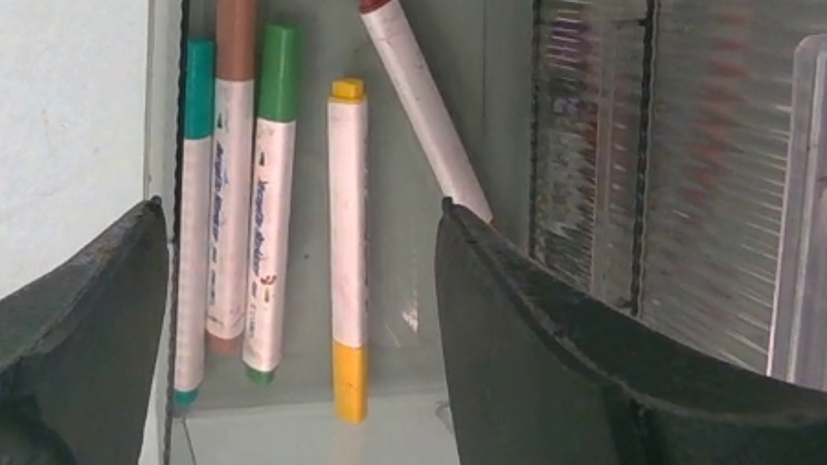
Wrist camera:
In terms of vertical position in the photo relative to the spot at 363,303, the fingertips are further up.
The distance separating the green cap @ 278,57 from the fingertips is 10.8 cm.
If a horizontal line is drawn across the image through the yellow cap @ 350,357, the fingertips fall above it.
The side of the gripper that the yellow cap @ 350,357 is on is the right.
